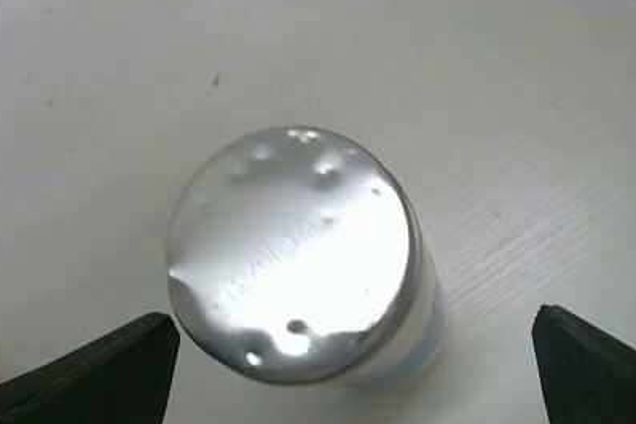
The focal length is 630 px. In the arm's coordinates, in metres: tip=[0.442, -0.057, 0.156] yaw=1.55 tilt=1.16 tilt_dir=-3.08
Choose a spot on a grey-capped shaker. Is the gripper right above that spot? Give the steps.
Grey-capped shaker: at (302, 270)
Going straight down, the gripper lands at: (353, 324)
Gap right in the image ≈ -0.007 m
Gap up in the image ≈ 0.009 m
Image right, in the arm's axes = (cos(yaw), sin(yaw)) = (cos(1.55), sin(1.55)) = (0.021, 1.000)
Image up, in the arm's axes = (-sin(yaw), cos(yaw)) = (-1.000, 0.021)
Move = gap right × image right + gap up × image up = -0.007 × (0.021, 1.000) + 0.009 × (-1.000, 0.021) = (-0.009, -0.007) m
New position = tip + move = (0.442, -0.057) + (-0.009, -0.007) = (0.433, -0.064) m
Distance to move = √((-0.009)² + (-0.007)²) = 0.011 m
Lined up (within 0.02 m)? 0.011 < 0.02, so yes
